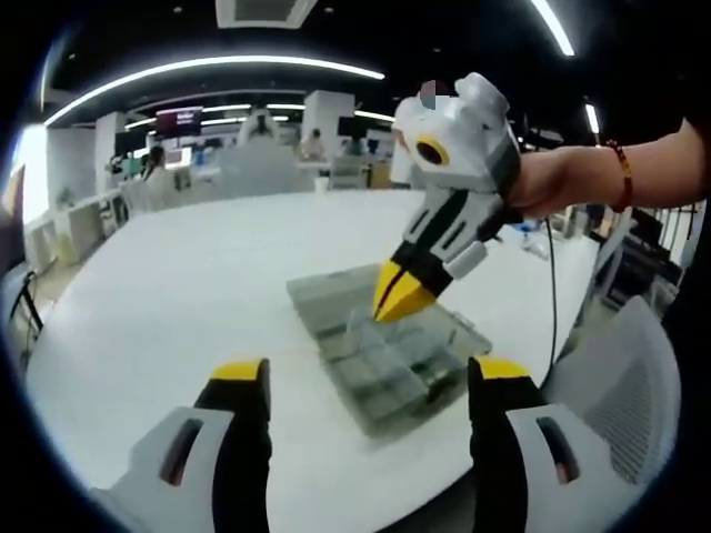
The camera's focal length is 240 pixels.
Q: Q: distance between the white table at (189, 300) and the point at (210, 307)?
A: 54 millimetres.
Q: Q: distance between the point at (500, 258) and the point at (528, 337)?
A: 332 millimetres.
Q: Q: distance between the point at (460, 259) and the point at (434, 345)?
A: 122 millimetres.
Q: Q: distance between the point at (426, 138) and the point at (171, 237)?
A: 741 millimetres.
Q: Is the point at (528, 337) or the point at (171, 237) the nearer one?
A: The point at (528, 337).
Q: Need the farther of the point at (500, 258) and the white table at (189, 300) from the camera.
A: The point at (500, 258).
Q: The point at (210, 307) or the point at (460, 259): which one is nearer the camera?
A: The point at (460, 259).
